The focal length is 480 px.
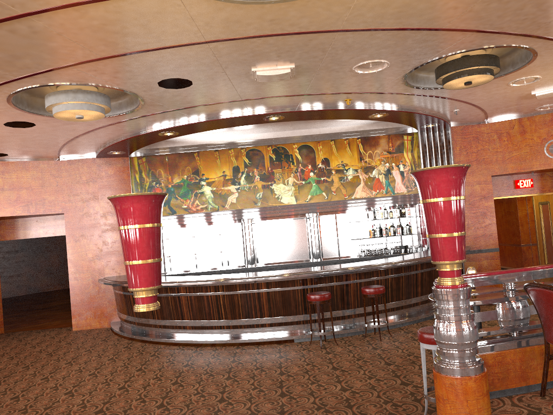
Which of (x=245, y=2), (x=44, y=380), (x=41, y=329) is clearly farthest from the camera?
(x=41, y=329)

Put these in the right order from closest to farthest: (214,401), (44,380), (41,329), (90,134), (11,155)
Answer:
(214,401), (44,380), (90,134), (11,155), (41,329)

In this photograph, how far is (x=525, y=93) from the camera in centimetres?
798

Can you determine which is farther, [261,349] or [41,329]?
[41,329]

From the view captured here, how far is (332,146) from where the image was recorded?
408 inches

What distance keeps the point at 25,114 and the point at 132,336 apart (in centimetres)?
405

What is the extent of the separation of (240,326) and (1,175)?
19.3ft

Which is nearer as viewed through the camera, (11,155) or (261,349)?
(261,349)

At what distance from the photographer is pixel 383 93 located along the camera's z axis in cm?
713

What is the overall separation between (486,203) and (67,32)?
8.68 m

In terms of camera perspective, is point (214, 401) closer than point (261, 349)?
Yes

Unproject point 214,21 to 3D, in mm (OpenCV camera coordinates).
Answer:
(-553, -1708, 4245)

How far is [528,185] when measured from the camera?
10453mm

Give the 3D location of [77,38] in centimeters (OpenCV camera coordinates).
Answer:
(-180, -160, 434)

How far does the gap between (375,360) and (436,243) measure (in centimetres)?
329

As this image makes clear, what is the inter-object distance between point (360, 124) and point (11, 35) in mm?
7353

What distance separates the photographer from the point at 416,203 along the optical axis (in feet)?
33.9

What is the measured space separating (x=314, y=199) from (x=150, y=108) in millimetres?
4507

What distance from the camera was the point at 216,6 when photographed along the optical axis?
13.1 feet

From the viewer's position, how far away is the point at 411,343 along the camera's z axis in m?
6.58

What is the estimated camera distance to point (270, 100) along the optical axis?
699 cm

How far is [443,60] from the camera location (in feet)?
21.3

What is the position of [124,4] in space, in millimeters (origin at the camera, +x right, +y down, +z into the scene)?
(-1209, -1665, 3808)
